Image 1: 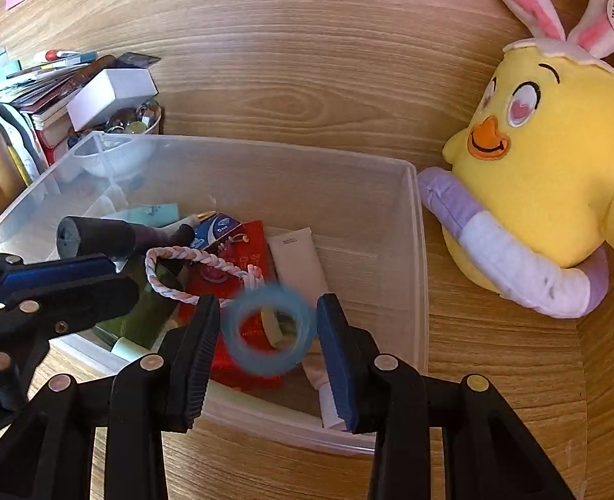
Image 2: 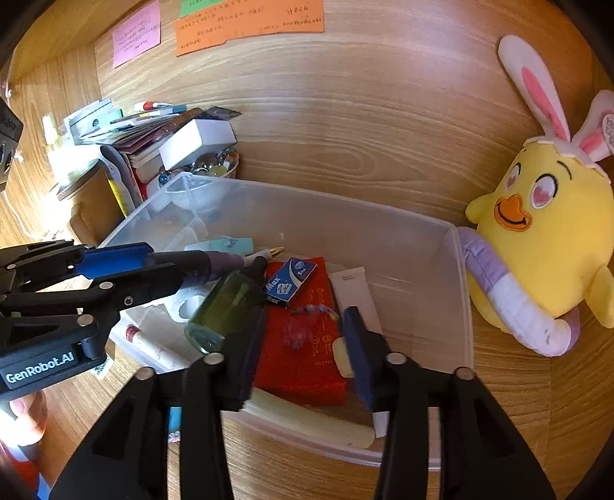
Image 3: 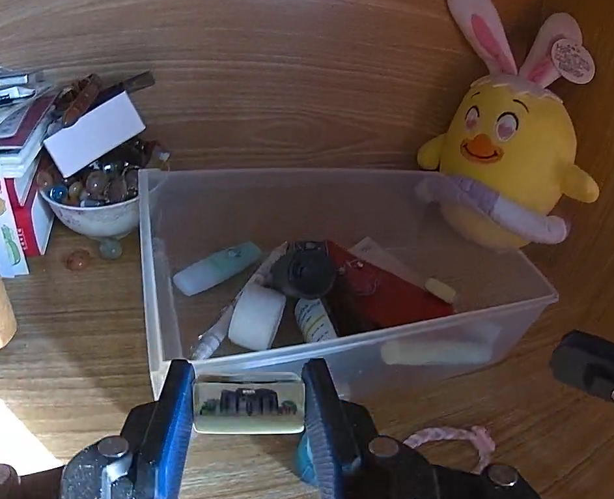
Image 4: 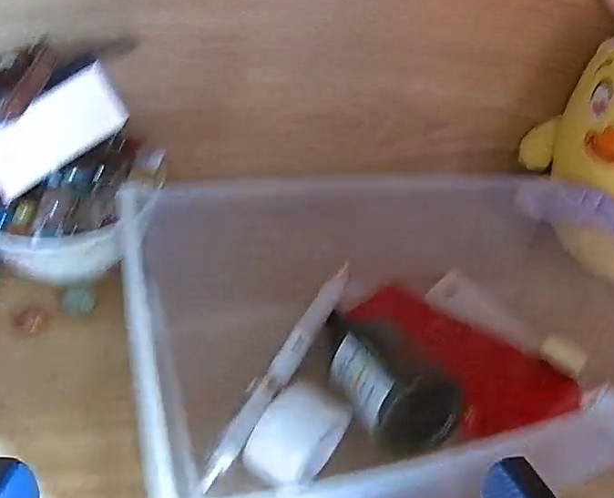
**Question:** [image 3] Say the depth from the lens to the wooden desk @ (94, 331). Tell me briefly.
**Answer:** 23 cm.

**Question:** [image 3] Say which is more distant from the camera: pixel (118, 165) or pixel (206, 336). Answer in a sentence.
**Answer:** It's pixel (118, 165).

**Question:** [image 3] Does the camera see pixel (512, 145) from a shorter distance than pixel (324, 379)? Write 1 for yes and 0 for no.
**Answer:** 0

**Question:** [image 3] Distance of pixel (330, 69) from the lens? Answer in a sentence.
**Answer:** It's 36 cm away.

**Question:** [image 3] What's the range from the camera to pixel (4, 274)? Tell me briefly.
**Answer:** 23 cm, roughly.

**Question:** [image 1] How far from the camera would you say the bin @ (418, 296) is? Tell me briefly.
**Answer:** 12 cm, roughly.

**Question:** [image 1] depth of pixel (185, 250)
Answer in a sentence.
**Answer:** It's about 18 cm away.

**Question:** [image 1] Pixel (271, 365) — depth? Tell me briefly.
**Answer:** Maybe 12 cm.

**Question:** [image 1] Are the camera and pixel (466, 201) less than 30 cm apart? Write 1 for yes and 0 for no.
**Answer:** 1

